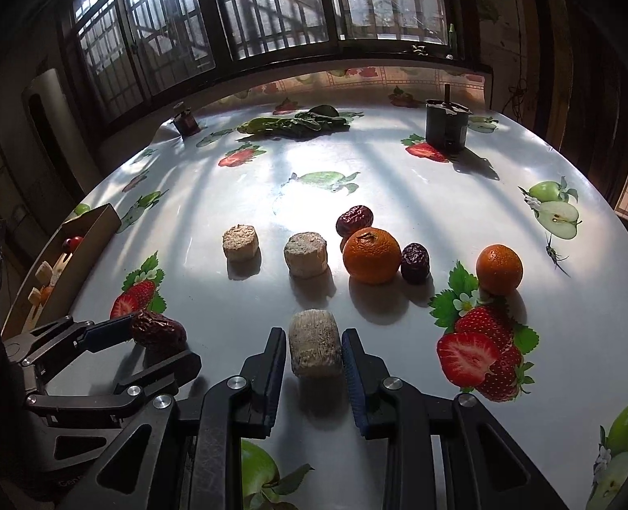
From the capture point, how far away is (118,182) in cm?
43.7

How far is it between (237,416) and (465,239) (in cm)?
18.4

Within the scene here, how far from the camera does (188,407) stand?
6.3cm

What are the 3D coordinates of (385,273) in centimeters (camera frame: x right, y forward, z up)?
(4.1, 13.9, -1.0)

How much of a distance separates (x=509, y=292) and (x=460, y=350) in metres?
0.05

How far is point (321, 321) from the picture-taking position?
0.11 m

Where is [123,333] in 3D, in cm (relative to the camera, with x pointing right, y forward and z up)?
(-13.1, 12.8, -5.2)

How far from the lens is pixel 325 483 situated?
0.08 meters

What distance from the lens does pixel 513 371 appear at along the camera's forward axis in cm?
9.4

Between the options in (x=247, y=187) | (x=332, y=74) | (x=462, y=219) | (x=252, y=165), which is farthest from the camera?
(x=332, y=74)

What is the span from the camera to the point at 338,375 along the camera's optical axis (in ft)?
0.39

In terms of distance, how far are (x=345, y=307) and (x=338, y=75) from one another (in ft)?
1.80

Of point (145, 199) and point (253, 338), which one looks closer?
point (253, 338)

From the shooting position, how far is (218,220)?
229 mm

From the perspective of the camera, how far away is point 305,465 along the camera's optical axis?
0.09 m

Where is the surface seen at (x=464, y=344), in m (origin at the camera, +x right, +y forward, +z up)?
(0.083, 0.114, -0.048)

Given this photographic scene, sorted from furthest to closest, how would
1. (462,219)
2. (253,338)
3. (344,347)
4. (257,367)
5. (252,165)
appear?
(252,165) → (462,219) → (253,338) → (344,347) → (257,367)

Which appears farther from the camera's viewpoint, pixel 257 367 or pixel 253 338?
pixel 253 338

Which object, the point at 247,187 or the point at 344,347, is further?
the point at 247,187

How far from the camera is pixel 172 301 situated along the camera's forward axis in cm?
16.8

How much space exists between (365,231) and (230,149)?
0.33 m

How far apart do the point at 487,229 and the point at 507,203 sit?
0.06 meters

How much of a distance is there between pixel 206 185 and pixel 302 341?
0.26 meters
